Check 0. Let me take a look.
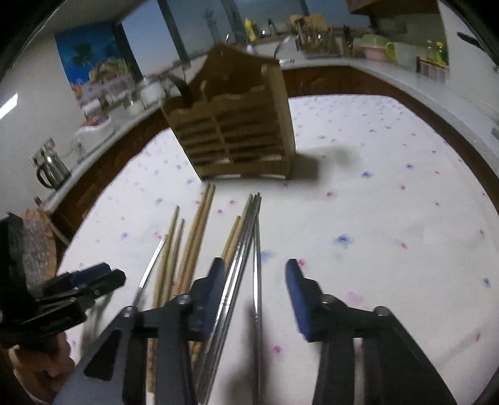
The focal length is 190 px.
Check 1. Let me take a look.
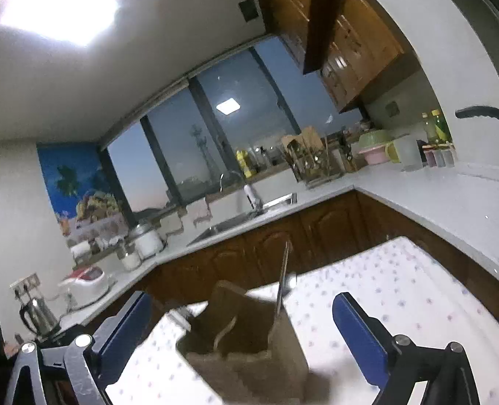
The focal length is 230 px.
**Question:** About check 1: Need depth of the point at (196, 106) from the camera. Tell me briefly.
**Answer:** Estimated at 203.6 centimeters.

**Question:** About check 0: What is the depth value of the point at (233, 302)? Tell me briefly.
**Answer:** Maybe 14.9 centimeters.

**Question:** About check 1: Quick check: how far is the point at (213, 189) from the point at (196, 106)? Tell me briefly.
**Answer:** The distance is about 84.1 centimeters.

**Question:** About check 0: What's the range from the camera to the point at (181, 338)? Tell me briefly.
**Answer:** That's 5.4 centimeters.

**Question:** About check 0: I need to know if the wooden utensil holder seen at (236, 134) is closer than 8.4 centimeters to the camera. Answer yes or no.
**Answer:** No.

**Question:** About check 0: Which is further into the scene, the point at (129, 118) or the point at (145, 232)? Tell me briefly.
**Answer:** The point at (129, 118), I'd say.

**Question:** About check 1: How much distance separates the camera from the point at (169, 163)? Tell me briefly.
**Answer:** It's roughly 218.2 centimeters from the lens.

